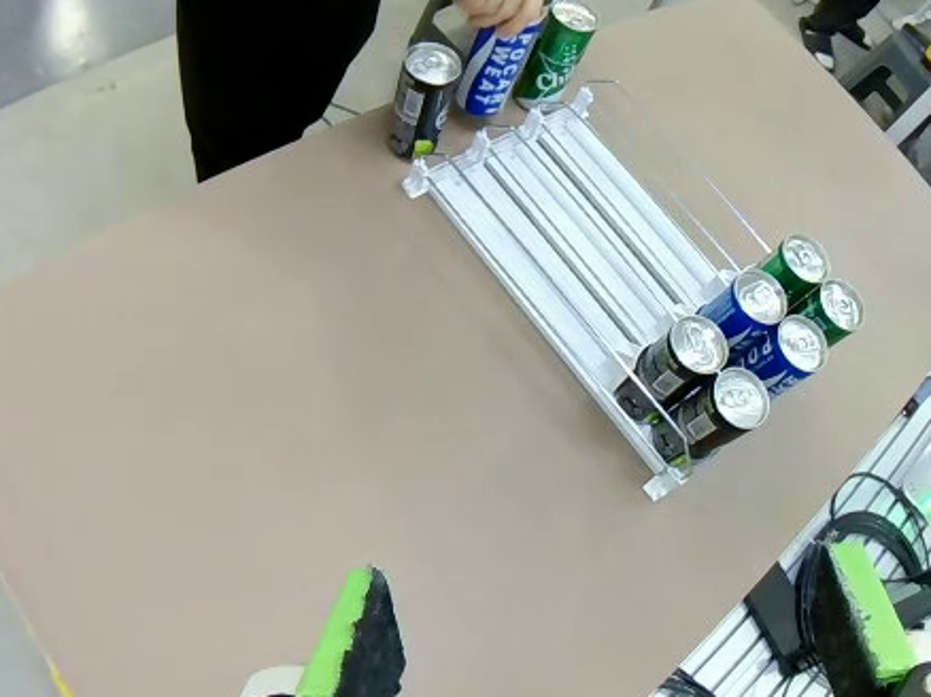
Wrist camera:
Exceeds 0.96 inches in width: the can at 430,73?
Yep.

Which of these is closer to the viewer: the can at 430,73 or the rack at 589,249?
The can is closer to the camera.

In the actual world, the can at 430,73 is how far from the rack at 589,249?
About 9.2 inches, straight-line.

